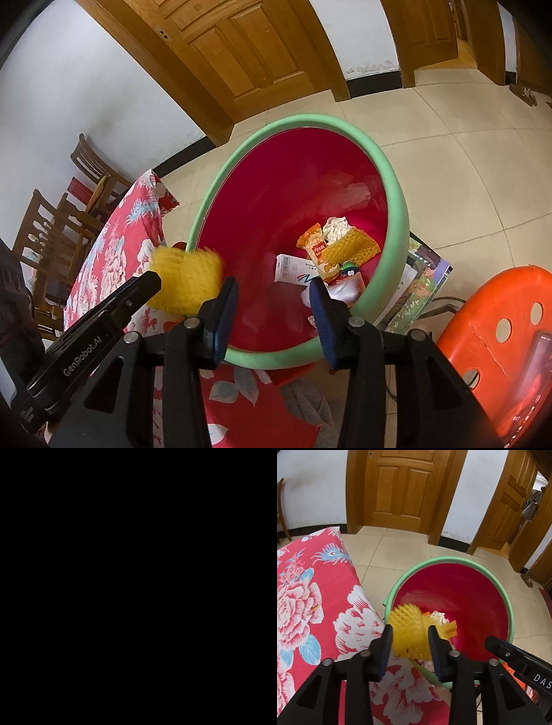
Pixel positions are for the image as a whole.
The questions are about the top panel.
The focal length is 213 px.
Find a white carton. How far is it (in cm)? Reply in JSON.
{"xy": [294, 271], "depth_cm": 36.4}
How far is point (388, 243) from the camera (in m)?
0.116
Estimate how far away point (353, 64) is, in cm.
84.4
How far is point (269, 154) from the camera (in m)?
0.256
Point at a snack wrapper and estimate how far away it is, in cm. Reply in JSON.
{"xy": [315, 248], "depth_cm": 37.3}
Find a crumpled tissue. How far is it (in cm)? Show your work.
Pixel: (336, 229)
Endpoints: (323, 238), (346, 219)
Size in pixels = sqrt((346 - 323)**2 + (238 - 219)**2) = 30 px
Real size ~ 5.4 cm
Depth = focal length * real size / size in pixels = 213 * 5.4 / 30 = 38.3 cm
